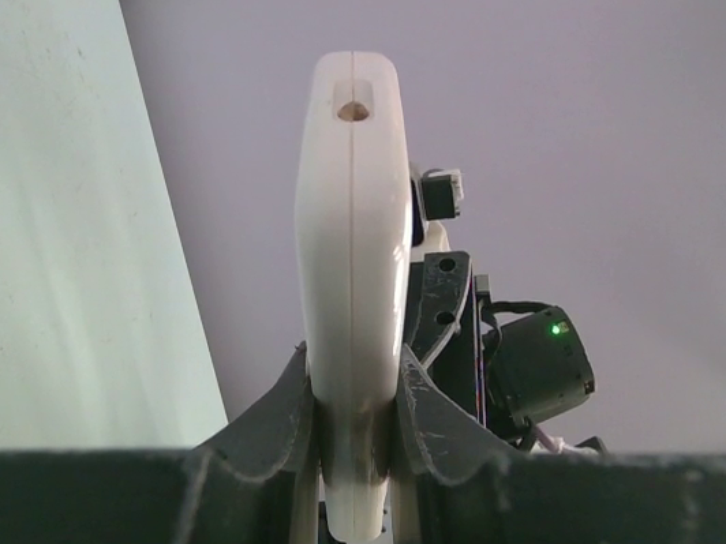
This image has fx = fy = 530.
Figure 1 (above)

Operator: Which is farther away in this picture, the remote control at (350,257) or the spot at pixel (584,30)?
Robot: the spot at pixel (584,30)
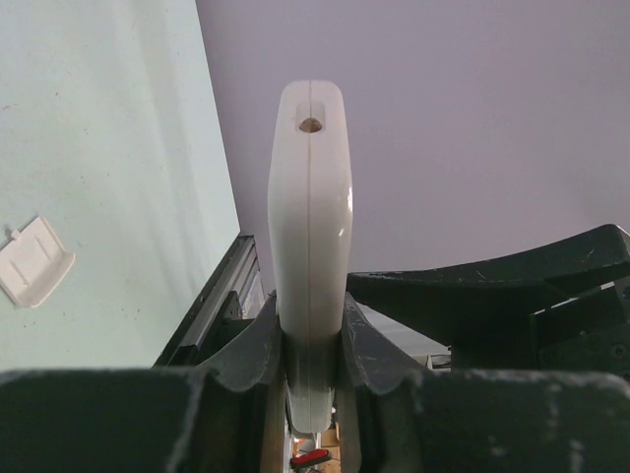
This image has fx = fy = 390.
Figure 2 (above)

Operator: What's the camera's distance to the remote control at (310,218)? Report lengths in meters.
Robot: approx. 0.077 meters
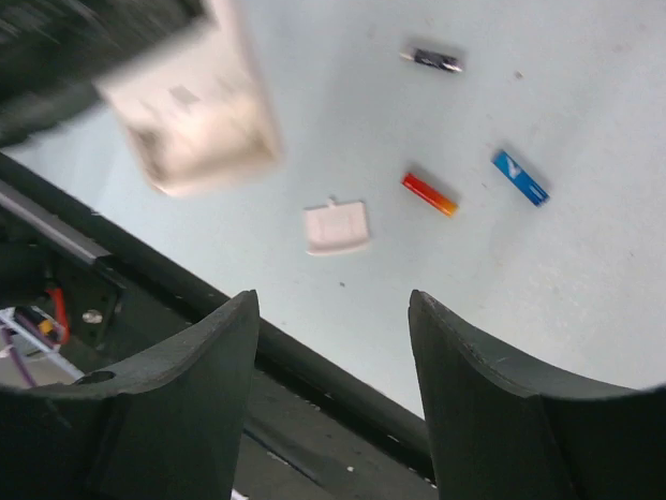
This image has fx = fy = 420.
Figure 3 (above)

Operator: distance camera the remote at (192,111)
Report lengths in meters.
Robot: approx. 0.144 meters
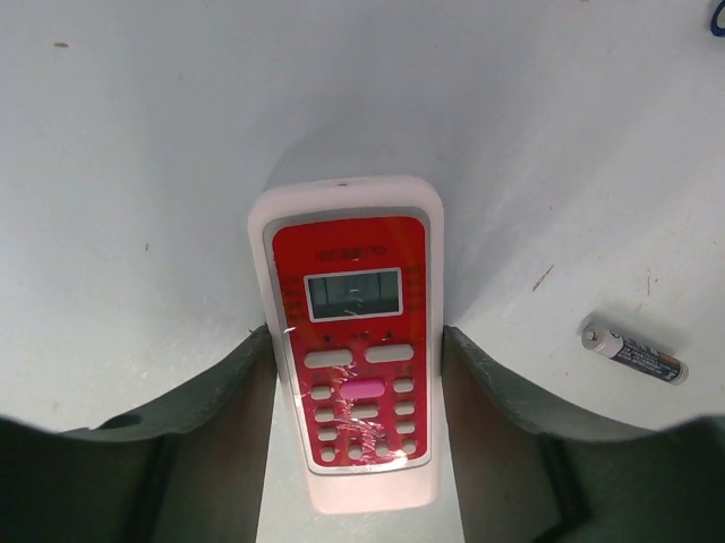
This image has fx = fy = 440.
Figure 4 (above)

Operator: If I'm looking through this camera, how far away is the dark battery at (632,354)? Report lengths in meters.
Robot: approx. 0.161 meters
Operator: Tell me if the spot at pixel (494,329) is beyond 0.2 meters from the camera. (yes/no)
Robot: no
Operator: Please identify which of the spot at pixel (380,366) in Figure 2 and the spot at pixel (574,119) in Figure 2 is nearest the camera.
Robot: the spot at pixel (380,366) in Figure 2
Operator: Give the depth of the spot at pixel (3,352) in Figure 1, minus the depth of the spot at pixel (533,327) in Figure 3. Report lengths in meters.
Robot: 0.044 meters
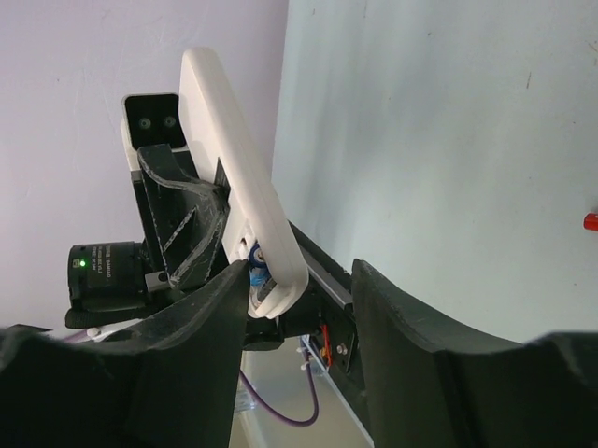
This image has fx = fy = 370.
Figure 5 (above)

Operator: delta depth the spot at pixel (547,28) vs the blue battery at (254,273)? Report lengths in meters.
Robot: approx. 0.082 meters
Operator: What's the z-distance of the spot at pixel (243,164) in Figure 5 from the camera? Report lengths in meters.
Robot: approx. 0.155 meters
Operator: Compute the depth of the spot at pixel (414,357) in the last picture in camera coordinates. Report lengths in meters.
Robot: approx. 0.066 meters
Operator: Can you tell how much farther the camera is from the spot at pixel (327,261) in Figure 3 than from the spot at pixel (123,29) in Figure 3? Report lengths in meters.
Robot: approx. 0.201 meters
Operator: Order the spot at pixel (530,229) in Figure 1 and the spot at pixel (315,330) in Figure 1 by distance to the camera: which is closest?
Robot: the spot at pixel (315,330) in Figure 1
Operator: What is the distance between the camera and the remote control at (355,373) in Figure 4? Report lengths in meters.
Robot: approx. 0.141 meters
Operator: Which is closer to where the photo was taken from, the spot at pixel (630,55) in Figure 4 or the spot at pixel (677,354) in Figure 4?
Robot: the spot at pixel (630,55) in Figure 4
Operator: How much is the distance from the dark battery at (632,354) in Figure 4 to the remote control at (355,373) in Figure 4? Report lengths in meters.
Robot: approx. 0.103 meters
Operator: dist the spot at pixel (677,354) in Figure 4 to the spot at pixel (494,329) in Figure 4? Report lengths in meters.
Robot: approx. 0.077 meters
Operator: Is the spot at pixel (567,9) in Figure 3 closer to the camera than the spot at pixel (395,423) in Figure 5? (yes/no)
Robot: no
